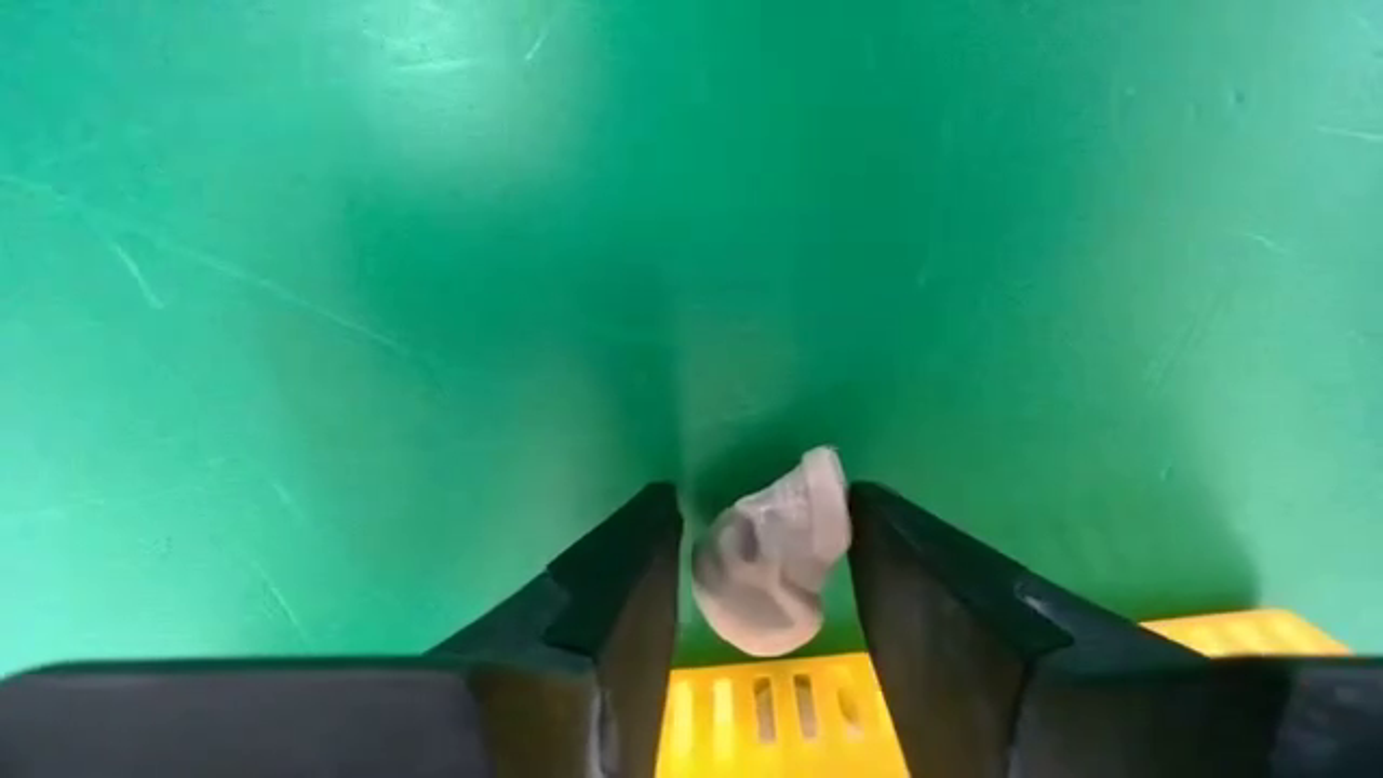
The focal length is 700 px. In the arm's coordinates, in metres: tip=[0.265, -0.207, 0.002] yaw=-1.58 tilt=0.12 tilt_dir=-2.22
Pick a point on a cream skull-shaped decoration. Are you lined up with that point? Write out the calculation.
Cream skull-shaped decoration: pixel (770, 556)
Going straight down, the gripper lands at: (762, 516)
Offset right in the image ~ -0.001 m
Offset up in the image ~ 0.002 m
Image right, in the arm's axes = (cos(yaw), sin(yaw)) = (cos(-1.58), sin(-1.58)) = (-0.009, -1.000)
Image up, in the arm's axes = (-sin(yaw), cos(yaw)) = (1.000, -0.009)
Move = offset right * image right + offset up * image up = -0.001 * (-0.009, -1.000) + 0.002 * (1.000, -0.009) = (0.002, 0.001) m
Target = tip + move = (0.265, -0.207) + (0.002, 0.001) = (0.267, -0.206) m
Distance to move = sqrt(0.002**2 + 0.001**2) = 0.002 m
Lined up (within 0.02 m)? 0.002 < 0.02, so yes
